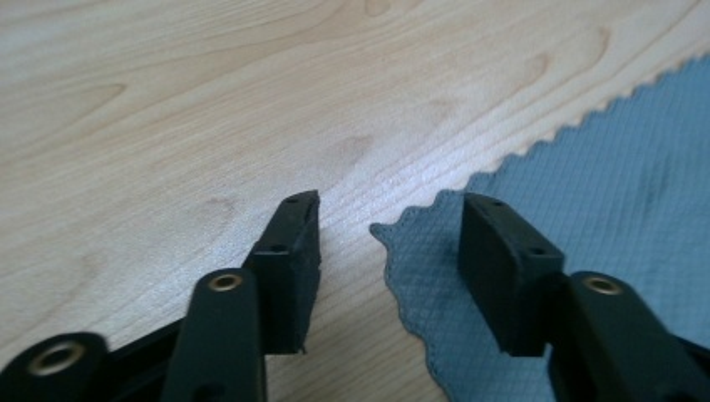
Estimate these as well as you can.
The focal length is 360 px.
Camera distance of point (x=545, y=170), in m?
0.125 m
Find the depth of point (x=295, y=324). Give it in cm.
7.2 cm
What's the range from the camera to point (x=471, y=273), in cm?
9.5 cm
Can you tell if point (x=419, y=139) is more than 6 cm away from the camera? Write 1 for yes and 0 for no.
1
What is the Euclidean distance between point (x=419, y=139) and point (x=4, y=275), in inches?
5.3 in
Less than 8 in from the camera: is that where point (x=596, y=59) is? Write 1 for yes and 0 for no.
1
